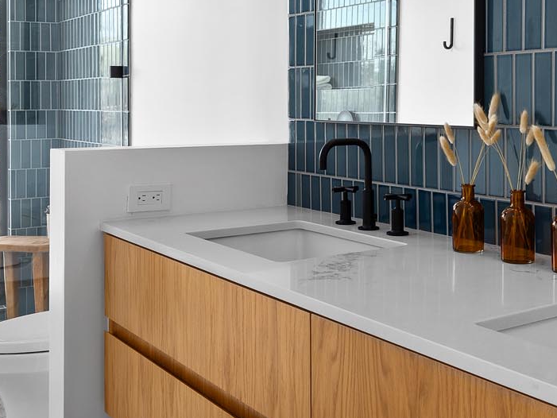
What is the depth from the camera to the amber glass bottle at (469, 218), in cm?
162.1
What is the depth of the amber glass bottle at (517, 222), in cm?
150.6
